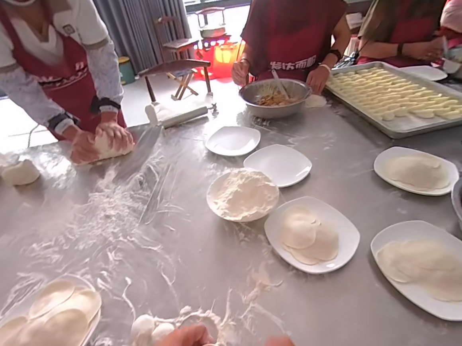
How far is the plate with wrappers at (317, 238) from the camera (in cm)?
53.1
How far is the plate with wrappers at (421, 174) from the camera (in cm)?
64.7
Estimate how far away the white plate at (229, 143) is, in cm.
84.6
